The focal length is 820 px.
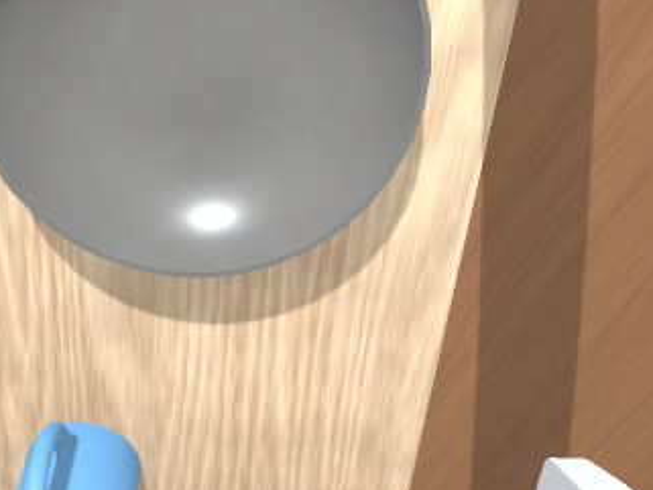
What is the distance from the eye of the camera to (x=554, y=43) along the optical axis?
38.0 centimetres

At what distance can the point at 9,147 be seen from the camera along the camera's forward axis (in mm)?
339

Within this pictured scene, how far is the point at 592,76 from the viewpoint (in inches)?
15.33

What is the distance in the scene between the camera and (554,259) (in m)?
0.436

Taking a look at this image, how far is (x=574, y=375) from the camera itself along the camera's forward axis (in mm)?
475
